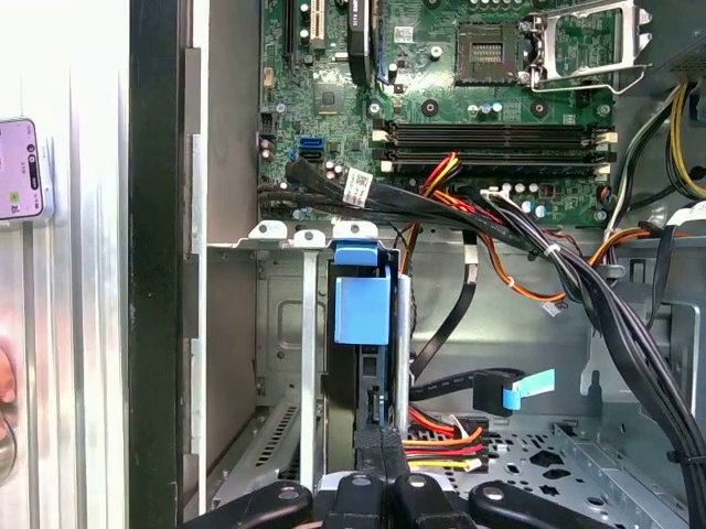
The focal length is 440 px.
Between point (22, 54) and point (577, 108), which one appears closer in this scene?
point (577, 108)

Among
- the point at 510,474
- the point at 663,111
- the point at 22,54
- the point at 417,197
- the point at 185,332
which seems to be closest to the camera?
the point at 185,332

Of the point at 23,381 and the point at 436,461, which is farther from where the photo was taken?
the point at 23,381

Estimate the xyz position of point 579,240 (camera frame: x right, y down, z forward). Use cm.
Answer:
(16.2, -2.0, 30.9)

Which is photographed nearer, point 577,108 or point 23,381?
point 577,108

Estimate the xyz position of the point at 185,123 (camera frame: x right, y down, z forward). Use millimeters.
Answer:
(-60, -53, 159)

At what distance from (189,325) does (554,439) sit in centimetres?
26.5

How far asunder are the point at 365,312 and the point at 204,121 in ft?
0.306

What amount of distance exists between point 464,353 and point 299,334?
0.407ft

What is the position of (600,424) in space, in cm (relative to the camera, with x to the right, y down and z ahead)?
(18.1, 11.3, 31.4)

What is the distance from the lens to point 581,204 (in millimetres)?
301

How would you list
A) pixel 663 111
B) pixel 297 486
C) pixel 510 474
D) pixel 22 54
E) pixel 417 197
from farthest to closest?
pixel 22 54 → pixel 663 111 → pixel 510 474 → pixel 417 197 → pixel 297 486

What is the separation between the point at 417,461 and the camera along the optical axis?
17.4cm

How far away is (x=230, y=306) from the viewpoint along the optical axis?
0.862 ft

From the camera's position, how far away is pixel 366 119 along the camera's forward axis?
30.7cm

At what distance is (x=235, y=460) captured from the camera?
0.773ft

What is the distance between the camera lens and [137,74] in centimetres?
15.5

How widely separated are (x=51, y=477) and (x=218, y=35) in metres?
0.358

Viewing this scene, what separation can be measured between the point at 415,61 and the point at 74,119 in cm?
26.3

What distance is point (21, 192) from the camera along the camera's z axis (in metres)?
0.330

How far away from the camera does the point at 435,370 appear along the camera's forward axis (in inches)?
12.89

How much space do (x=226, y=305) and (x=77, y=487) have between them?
0.757ft

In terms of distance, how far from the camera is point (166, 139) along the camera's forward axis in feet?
0.510
